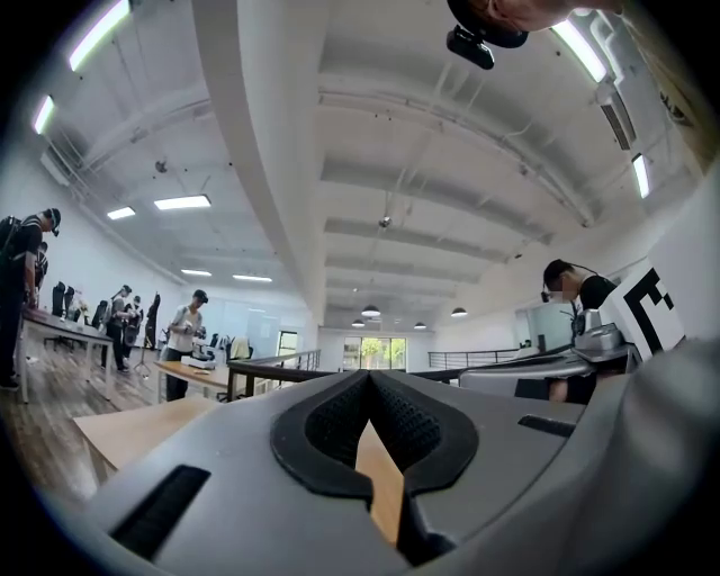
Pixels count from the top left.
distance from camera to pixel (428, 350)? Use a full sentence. The camera is separated from pixel (428, 350) by 6.28 m.
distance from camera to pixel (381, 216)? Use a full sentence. The camera is separated from pixel (381, 216) by 3.48 m.
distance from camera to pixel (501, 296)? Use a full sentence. The camera is separated from pixel (501, 296) by 4.81 m.
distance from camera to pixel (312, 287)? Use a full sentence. The camera is separated from pixel (312, 287) by 3.64 m.
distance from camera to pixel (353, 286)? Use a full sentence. The camera is separated from pixel (353, 286) by 6.36 m.
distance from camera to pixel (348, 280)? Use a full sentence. The camera is separated from pixel (348, 280) by 6.27 m.
